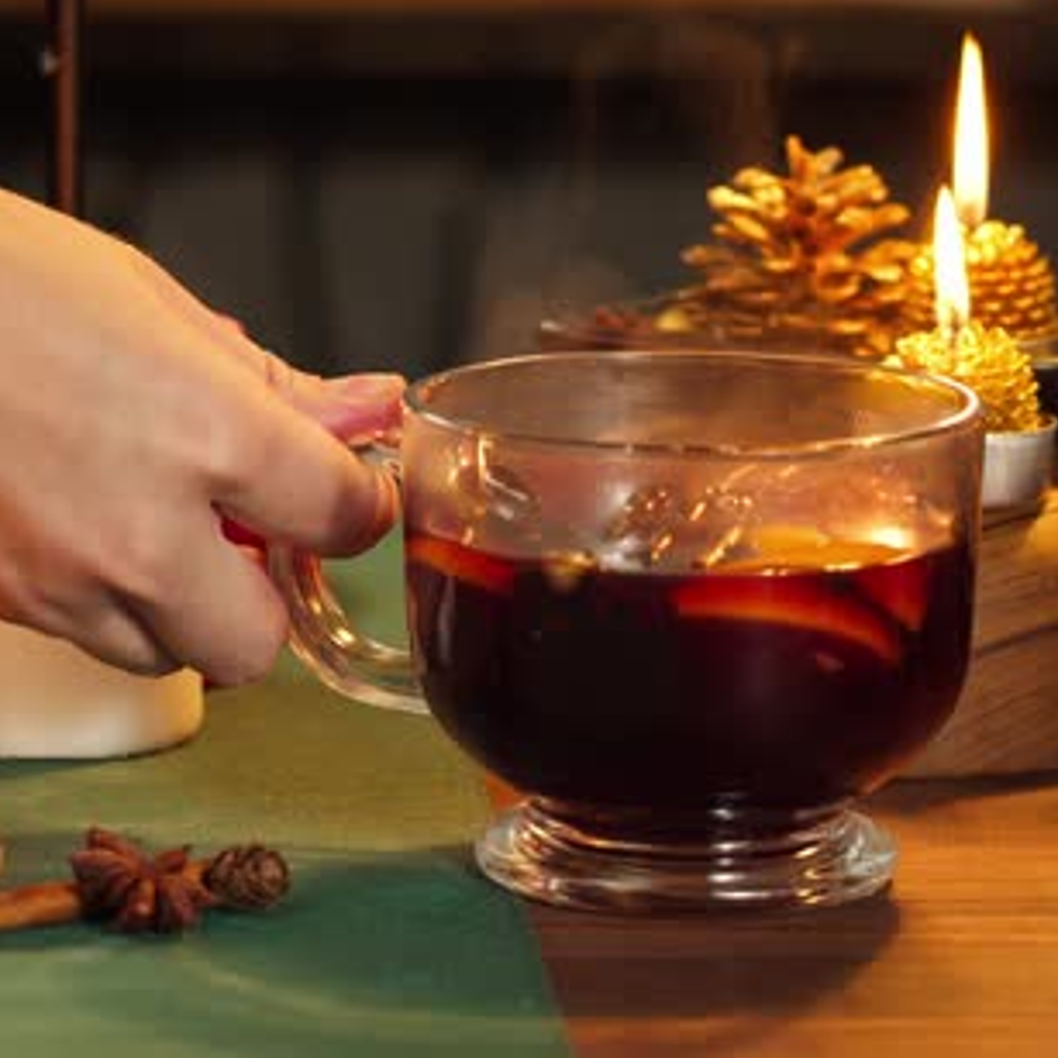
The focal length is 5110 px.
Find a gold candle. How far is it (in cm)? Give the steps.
Pixel: (987, 239)
Opposite edges: (963, 43), (1021, 346)
Apparent size = sqrt((1021 - 963)^2 + (346 - 43)^2) = 309 px
Actual size: about 7.0 cm
Distance = focal length * actual size / apparent size = 5110 * 7.0 / 309 = 115.8 cm
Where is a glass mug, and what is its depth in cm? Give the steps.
Pixel: (677, 615)
Opposite edges: (291, 622), (973, 601)
Apparent size = sqrt((973 - 291)^2 + (622 - 601)^2) = 682 px
Actual size: about 13.3 cm
Distance = focal length * actual size / apparent size = 5110 * 13.3 / 682 = 99.7 cm
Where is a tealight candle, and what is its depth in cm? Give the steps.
Pixel: (983, 373)
Opposite edges: (939, 194), (1032, 504)
Apparent size = sqrt((1032 - 939)^2 + (504 - 194)^2) = 324 px
Actual size: about 6.9 cm
Distance = focal length * actual size / apparent size = 5110 * 6.9 / 324 = 108.8 cm
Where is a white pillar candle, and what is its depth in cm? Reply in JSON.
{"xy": [39, 690], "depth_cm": 111.1}
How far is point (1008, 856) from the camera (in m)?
1.044
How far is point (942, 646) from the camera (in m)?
1.004
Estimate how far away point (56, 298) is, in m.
0.980
